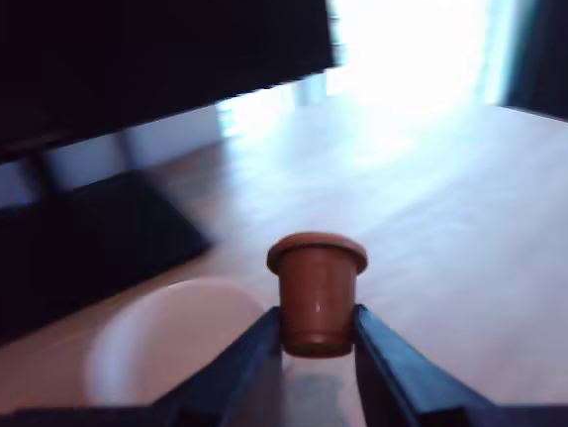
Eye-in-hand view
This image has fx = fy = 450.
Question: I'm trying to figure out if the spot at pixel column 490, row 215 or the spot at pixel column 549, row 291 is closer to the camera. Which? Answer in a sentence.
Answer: The spot at pixel column 490, row 215 and the spot at pixel column 549, row 291 differ in depth, and the closer of them is the spot at pixel column 549, row 291.

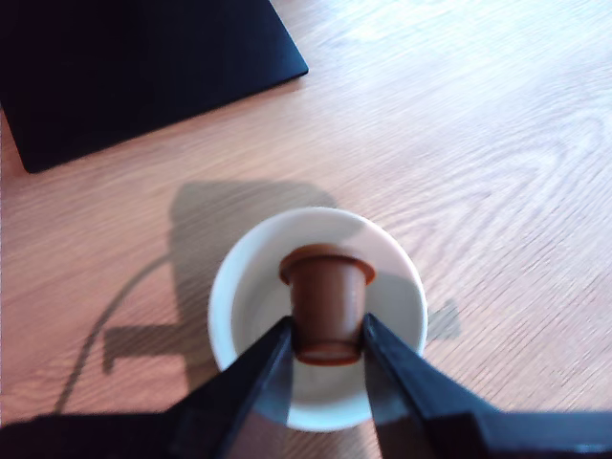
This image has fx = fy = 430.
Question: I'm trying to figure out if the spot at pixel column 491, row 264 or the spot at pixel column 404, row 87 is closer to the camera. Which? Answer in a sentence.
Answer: The spot at pixel column 491, row 264 and the spot at pixel column 404, row 87 differ in depth, and the closer of them is the spot at pixel column 491, row 264.

